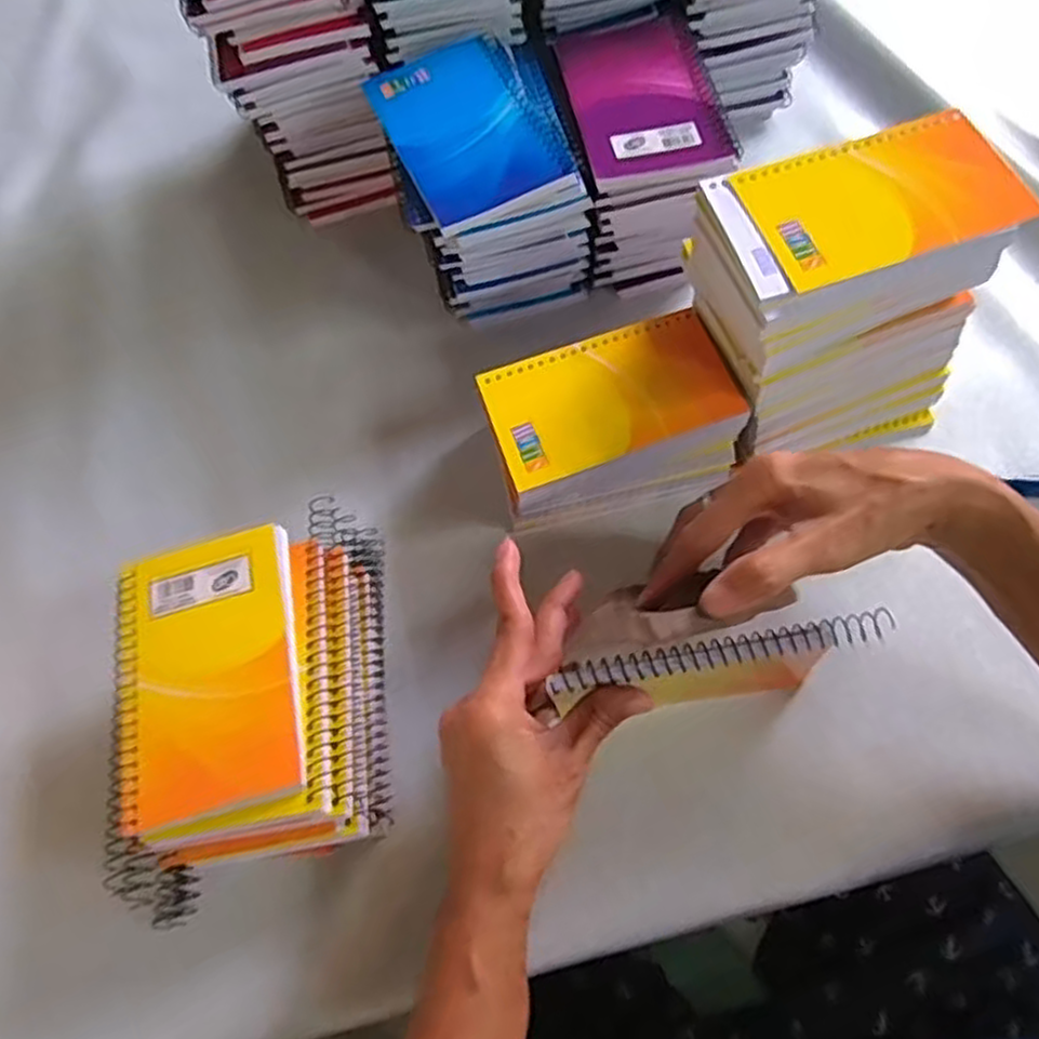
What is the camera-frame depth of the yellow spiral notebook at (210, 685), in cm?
37.4
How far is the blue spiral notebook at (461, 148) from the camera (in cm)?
45.0
